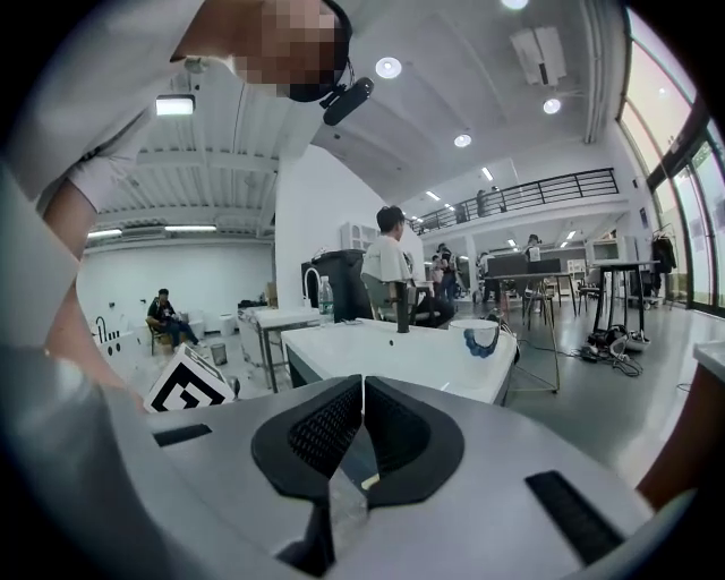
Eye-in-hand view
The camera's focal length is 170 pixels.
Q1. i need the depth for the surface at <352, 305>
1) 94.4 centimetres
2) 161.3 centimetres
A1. 2

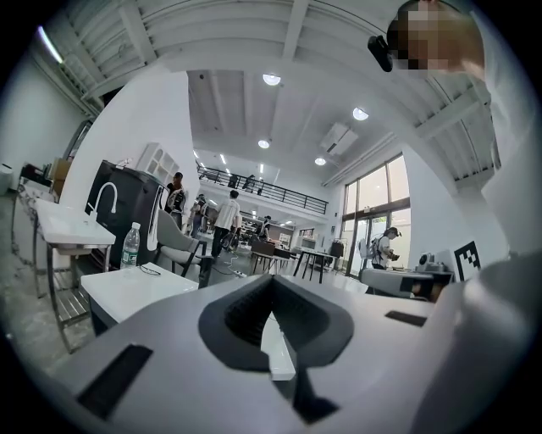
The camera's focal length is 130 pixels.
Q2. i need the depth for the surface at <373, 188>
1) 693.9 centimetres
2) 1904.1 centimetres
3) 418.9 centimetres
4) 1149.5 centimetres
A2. 3

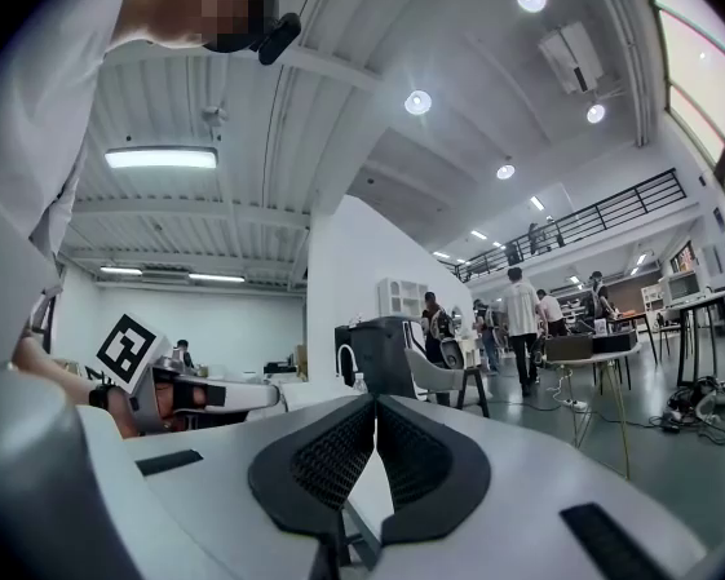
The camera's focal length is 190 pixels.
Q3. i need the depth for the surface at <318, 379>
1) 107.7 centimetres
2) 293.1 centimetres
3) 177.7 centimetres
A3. 3

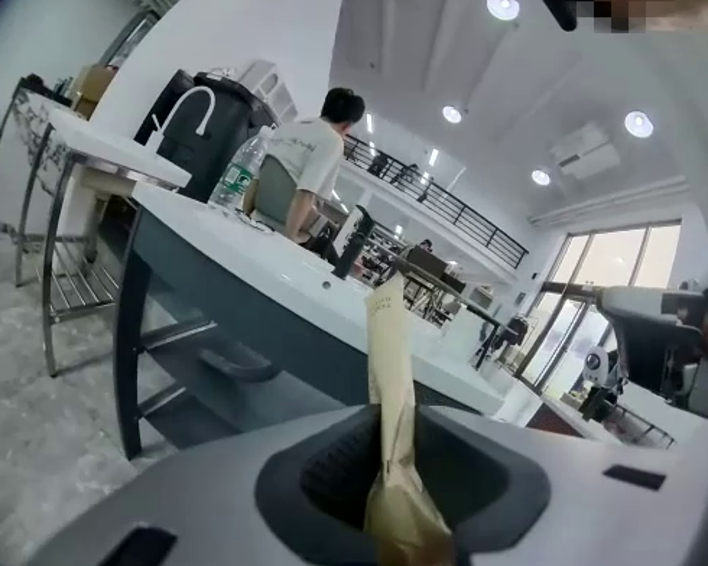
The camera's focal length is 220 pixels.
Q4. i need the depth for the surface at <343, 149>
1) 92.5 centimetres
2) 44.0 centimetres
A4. 1

